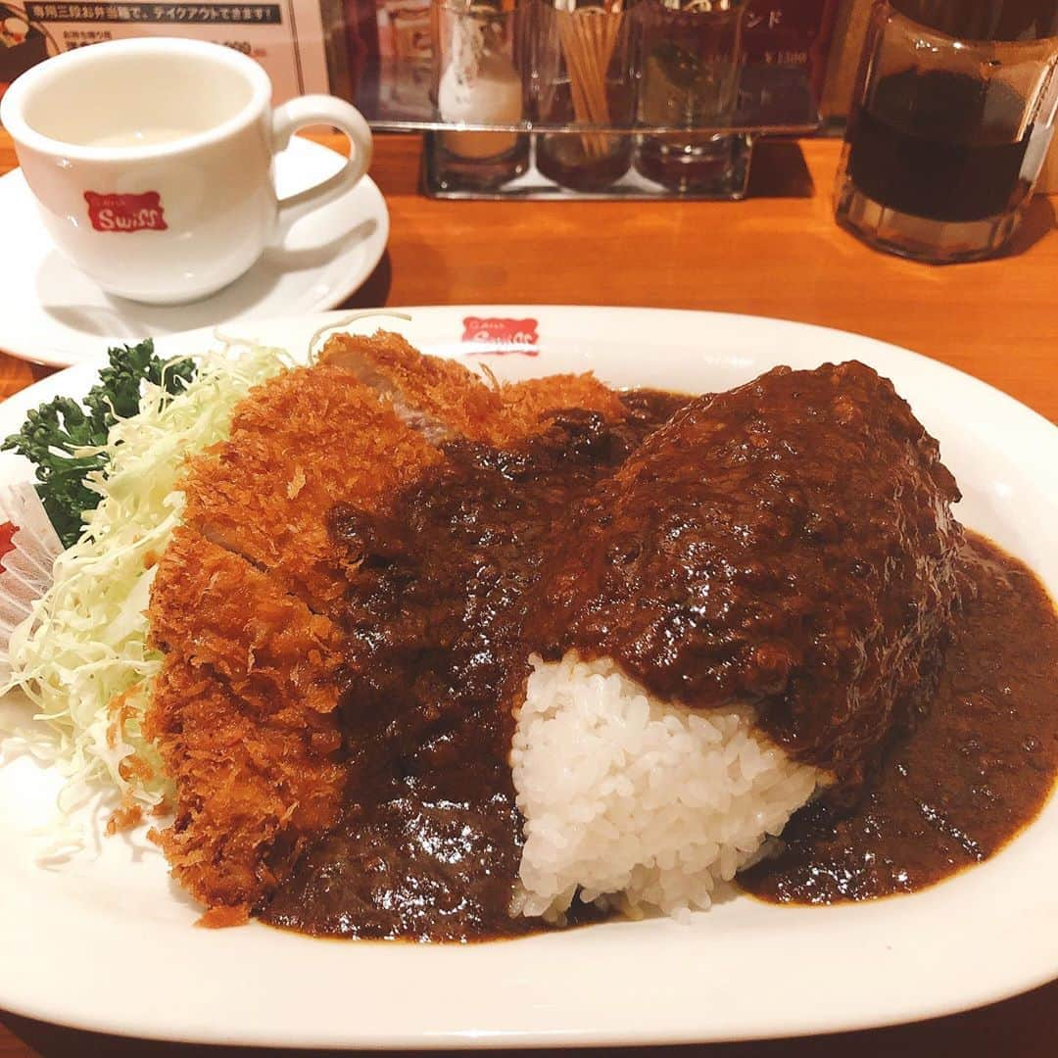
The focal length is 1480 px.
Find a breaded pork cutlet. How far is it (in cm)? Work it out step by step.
Location: (291, 592)
Opposite edges: (176, 875), (401, 342)
Size in the image = sqrt((401 - 176)**2 + (875 - 342)**2) = 579 px
Real size ~ 14.2 cm
Depth = focal length * real size / size in the image = 1480 * 14.2 / 579 = 36.3 cm
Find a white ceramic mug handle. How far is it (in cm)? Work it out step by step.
Location: (320, 117)
Opposite edges: (314, 209), (327, 95)
Size in the image = sqrt((327 - 314)**2 + (209 - 95)**2) = 115 px
Real size ~ 3.8 cm
Depth = focal length * real size / size in the image = 1480 * 3.8 / 115 = 48.9 cm
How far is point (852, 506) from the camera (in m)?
0.354
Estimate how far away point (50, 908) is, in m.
0.330
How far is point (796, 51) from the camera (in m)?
0.550
